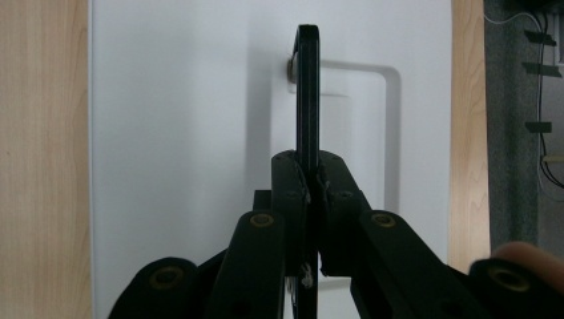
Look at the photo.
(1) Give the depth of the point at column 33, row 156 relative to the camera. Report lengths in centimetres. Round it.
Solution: approx. 26 cm
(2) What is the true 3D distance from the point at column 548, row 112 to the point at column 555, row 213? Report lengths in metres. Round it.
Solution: approx. 0.44 m
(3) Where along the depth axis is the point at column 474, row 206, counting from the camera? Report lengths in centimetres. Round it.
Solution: approx. 38 cm
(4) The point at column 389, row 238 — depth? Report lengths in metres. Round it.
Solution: approx. 0.06 m
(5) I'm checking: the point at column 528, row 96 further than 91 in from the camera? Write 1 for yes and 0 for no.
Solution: 0
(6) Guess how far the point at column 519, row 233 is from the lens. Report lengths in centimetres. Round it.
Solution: approx. 119 cm
